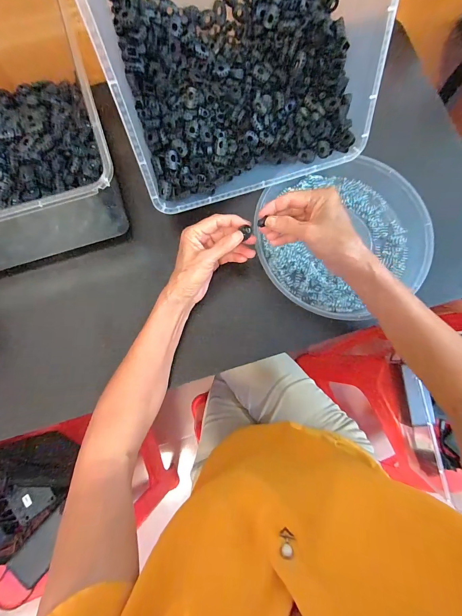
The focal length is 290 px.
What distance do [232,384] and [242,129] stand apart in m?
0.415

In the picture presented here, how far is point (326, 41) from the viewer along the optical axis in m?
0.352

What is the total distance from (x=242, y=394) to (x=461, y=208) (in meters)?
0.486

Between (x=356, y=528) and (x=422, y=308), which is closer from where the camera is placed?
(x=356, y=528)

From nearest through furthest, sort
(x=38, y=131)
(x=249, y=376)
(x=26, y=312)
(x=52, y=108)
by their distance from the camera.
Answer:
(x=38, y=131) → (x=52, y=108) → (x=26, y=312) → (x=249, y=376)

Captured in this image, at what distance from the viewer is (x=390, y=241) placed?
1.389ft

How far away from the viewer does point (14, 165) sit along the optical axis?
347 mm

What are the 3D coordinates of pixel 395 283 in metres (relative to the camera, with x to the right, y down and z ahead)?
(0.170, -0.025, 0.305)

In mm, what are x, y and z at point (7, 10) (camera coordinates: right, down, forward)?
(-276, -368, 362)

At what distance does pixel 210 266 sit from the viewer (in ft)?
1.161

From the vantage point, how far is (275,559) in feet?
0.707

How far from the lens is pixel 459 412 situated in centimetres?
30.4

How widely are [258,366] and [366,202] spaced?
321 millimetres

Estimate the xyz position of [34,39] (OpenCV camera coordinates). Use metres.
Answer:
(-0.268, -0.367, 0.400)

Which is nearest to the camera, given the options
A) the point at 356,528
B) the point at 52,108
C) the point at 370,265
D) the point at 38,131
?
the point at 356,528

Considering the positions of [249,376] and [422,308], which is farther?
[249,376]

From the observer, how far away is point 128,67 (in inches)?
12.92

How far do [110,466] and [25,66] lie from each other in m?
0.554

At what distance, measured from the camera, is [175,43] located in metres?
0.347

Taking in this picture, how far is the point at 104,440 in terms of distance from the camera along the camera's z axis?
0.313m

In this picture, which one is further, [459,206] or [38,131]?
[459,206]

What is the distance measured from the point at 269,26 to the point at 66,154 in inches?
11.58

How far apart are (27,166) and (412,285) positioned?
505mm
